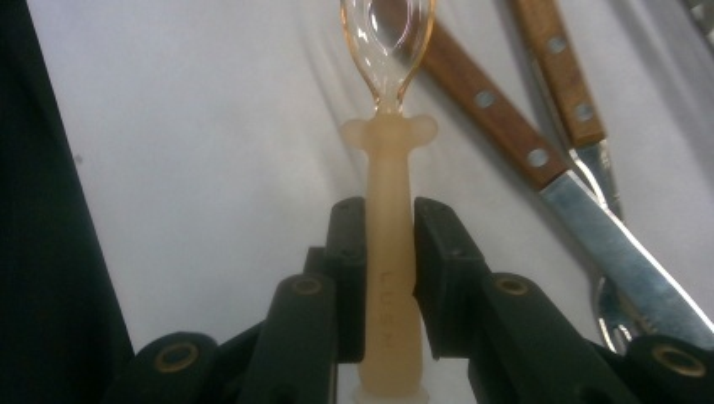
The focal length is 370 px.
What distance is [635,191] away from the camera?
13.6 cm

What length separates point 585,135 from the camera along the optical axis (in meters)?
0.12

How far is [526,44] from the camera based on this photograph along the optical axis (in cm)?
13.7

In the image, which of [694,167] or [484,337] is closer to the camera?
[484,337]

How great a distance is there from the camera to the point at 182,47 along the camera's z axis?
14.4cm

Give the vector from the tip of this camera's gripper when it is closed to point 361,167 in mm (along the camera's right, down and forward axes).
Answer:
(-7, -19, 25)

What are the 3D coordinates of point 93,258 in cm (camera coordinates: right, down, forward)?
(-9.7, 2.1, 13.4)

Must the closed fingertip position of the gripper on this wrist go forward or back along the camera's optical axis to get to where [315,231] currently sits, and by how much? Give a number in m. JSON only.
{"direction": "forward", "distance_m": 0.022}

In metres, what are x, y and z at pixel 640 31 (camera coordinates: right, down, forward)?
(0.112, -0.068, 0.144)

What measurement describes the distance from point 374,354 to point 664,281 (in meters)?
0.11

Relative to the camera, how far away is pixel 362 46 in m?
0.09

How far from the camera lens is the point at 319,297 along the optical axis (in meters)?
0.07

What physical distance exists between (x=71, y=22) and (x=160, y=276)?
0.356 feet

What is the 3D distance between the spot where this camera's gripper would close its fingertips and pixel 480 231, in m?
0.04

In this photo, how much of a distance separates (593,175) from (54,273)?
0.20 meters

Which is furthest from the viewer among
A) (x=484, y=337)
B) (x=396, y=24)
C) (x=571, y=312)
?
(x=571, y=312)

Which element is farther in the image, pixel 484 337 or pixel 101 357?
pixel 101 357

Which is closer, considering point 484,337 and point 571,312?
point 484,337

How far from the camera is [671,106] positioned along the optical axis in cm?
14.0

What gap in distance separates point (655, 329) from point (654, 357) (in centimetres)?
8.9

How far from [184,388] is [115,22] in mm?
155

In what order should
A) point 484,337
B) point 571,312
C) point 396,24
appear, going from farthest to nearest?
point 571,312 > point 396,24 > point 484,337

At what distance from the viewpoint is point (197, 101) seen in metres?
0.14

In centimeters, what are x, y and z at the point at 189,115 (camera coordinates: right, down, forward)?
(-6.4, -3.3, 14.0)

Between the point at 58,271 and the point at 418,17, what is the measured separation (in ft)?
0.50

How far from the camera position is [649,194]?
0.14m

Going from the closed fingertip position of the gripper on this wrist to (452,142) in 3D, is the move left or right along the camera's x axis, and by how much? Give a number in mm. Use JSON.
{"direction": "right", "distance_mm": 27}
